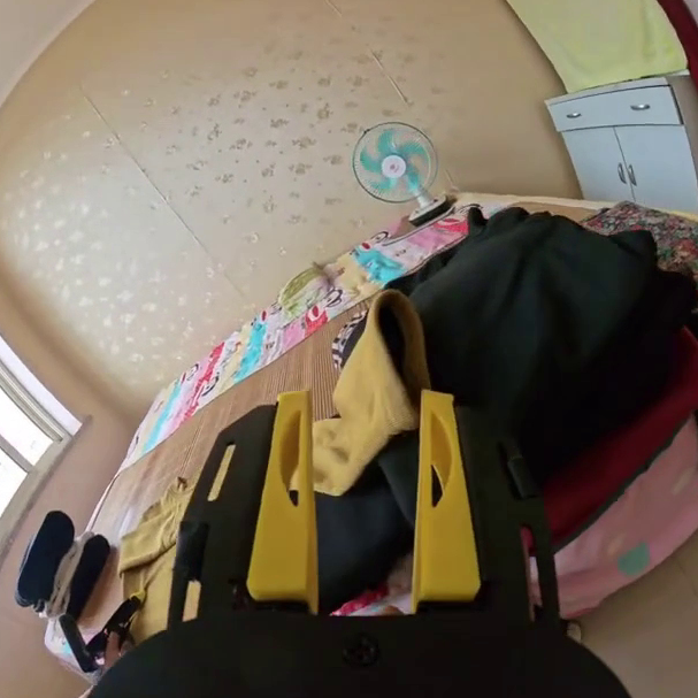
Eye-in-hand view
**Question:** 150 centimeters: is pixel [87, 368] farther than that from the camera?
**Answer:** yes

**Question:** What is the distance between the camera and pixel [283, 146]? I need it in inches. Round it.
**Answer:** about 63 inches

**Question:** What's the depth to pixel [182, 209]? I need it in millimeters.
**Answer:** about 1677 millimeters

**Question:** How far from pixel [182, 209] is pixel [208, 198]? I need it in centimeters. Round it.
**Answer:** about 17 centimeters

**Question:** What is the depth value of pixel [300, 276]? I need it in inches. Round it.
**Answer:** about 67 inches

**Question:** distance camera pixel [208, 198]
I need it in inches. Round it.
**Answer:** about 66 inches

